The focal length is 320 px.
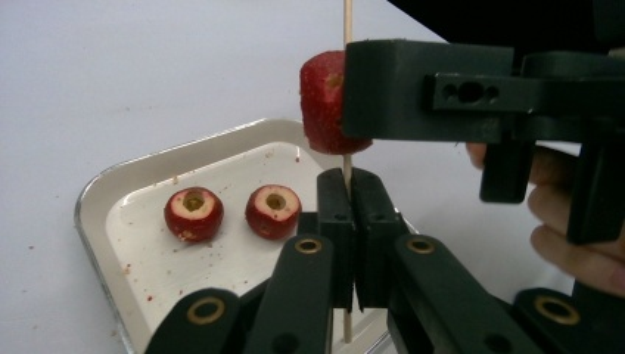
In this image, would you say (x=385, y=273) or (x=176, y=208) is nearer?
(x=385, y=273)

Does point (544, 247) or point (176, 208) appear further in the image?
point (176, 208)

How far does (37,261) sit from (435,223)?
8.99 inches

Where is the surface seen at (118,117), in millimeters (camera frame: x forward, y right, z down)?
(219, -134, -41)

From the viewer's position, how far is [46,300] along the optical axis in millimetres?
141

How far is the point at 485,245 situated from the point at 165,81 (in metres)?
0.271

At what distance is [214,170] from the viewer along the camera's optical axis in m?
0.206

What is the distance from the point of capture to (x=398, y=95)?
76 mm

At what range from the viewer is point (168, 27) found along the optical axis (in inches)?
12.17

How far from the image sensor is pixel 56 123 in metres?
0.204

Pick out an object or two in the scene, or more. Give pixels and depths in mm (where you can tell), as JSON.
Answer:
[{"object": "small metal tray", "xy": [95, 199], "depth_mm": 162}, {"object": "thin wooden skewer", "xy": [348, 22]}]

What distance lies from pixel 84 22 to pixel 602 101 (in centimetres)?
36.0

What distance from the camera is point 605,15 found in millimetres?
136

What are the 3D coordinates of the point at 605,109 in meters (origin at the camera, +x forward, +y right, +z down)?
(0.068, 0.063, -0.014)

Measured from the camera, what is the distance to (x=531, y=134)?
0.079m

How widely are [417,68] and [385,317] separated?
0.137 meters

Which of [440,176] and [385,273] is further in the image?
[440,176]

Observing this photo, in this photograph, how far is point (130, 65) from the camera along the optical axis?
25.9 centimetres
